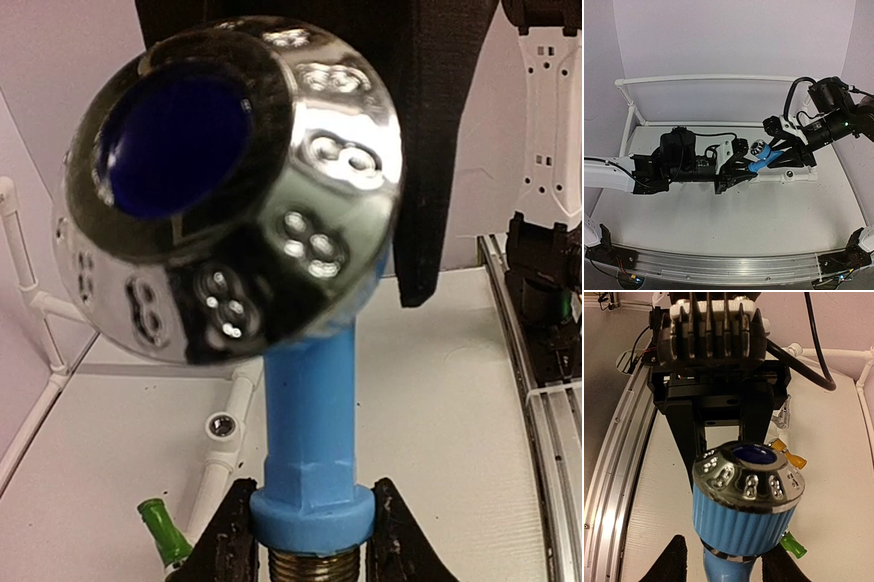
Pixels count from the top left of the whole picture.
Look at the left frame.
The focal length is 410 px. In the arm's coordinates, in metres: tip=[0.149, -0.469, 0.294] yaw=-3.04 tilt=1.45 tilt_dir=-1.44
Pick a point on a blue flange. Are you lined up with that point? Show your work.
Blue flange: at (310, 509)
Going straight down, the gripper lands at: (318, 492)
Offset right in the image ≈ 0.003 m
Offset up in the image ≈ -0.015 m
Image right, in the arm's axes = (cos(yaw), sin(yaw)) = (cos(-3.04), sin(-3.04)) = (-0.995, -0.101)
Image up, in the arm's axes = (-sin(yaw), cos(yaw)) = (0.101, -0.995)
Move = offset right × image right + offset up × image up = 0.003 × (-0.995, -0.101) + (-0.015) × (0.101, -0.995) = (-0.005, 0.015) m
Goal = tip + move = (0.149, -0.469) + (-0.005, 0.015) = (0.144, -0.454) m
Distance to move = √((-0.005)² + 0.015²) = 0.016 m
Lined up (within 0.02 m)? 0.016 < 0.02, so yes
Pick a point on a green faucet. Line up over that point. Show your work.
Green faucet: at (158, 529)
Going straight down, the gripper lands at: (318, 492)
Offset right in the image ≈ -0.151 m
Offset up in the image ≈ 0.058 m (as if seen from straight overhead; perspective puts the point's pixel below the landing spot)
Image right, in the arm's axes = (cos(yaw), sin(yaw)) = (cos(-3.04), sin(-3.04)) = (-0.995, -0.101)
Image up, in the arm's axes = (-sin(yaw), cos(yaw)) = (0.101, -0.995)
Move = offset right × image right + offset up × image up = -0.151 × (-0.995, -0.101) + 0.058 × (0.101, -0.995) = (0.156, -0.042) m
Goal = tip + move = (0.149, -0.469) + (0.156, -0.042) = (0.305, -0.511) m
Distance to move = √(0.156² + (-0.042)²) = 0.162 m
Lined up already (within 0.02 m)? 0.162 ≥ 0.02, so no
